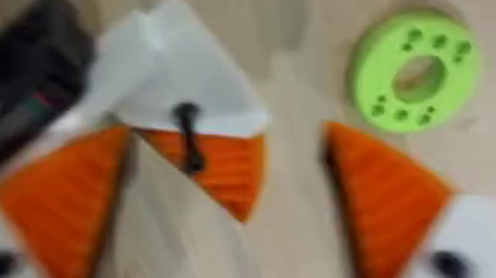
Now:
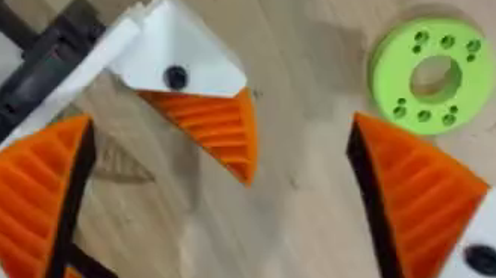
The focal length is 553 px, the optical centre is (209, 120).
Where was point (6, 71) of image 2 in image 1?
out of view
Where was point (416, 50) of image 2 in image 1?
[406, 49]
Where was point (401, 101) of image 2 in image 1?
[380, 100]
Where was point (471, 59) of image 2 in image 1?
[458, 61]
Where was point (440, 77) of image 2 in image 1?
[422, 75]
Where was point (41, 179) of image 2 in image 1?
on the gripper
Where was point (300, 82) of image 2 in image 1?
[277, 70]
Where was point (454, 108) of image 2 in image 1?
[431, 108]
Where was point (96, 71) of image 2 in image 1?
[100, 123]
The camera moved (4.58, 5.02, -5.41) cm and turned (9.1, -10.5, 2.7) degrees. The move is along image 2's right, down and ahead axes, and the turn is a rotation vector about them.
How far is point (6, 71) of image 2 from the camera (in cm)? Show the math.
In image 1: out of view, so can't triangulate
Depth by eye ≈ 22.6 cm
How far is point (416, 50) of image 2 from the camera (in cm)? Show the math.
In image 1: (406, 49)
Lens distortion: small
With the camera's turn undone = (406, 49) rotated by (-9.1, 10.5, -2.7) degrees = (525, 123)
Disparity in x = 525 − 416 = 109 px
Pixels from centre = 525 − 209 = 316 px
Depth = (focal length × move right − pixels from centre × move ahead) ÷ disparity = (553 × 4.58 − 316 × (-5.41)) ÷ 109 = (2532.74 − (-1709.56)) ÷ 109 = 4242.3 ÷ 109 = 38.9 cm
